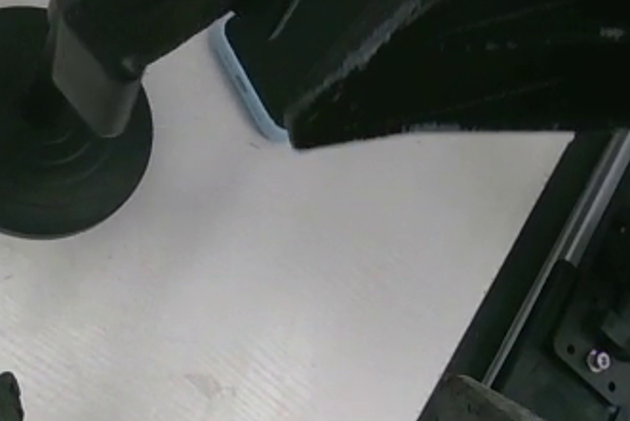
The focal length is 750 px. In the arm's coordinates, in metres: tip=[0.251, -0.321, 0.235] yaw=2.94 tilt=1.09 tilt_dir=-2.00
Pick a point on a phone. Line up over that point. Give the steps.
Phone: at (265, 69)
Where the gripper would land: (50, 408)
Offset right in the picture ~ 0.104 m
Offset up in the picture ~ 0.180 m
Picture right, in the arm's axes = (cos(yaw), sin(yaw)) = (cos(2.94), sin(2.94)) = (-0.980, 0.200)
Picture up, in the arm's axes = (-sin(yaw), cos(yaw)) = (-0.200, -0.980)
Move = offset right * picture right + offset up * picture up = 0.104 * (-0.980, 0.200) + 0.180 * (-0.200, -0.980) = (-0.138, -0.156) m
Goal = tip + move = (0.251, -0.321) + (-0.138, -0.156) = (0.113, -0.477) m
Length of the move = sqrt((-0.138)**2 + (-0.156)**2) = 0.208 m
Lined up before the move (within 0.02 m)? 0.208 >= 0.02, so no
